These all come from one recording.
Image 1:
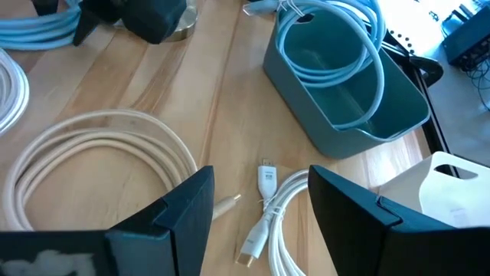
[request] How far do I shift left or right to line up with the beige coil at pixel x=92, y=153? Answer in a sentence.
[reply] Seen from the wrist camera, the beige coil at pixel x=92, y=153 is offset from the fingertips by 14.7 centimetres to the left.
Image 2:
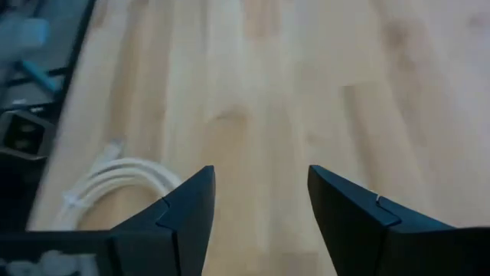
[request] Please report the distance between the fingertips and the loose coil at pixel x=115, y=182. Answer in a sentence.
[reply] The distance from the fingertips to the loose coil at pixel x=115, y=182 is 19.5 centimetres.
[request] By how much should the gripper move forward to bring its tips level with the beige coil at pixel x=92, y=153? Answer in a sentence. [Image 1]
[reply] Projected onto the approach axis, the distance from the fingertips to the beige coil at pixel x=92, y=153 comes to 11.0 centimetres.
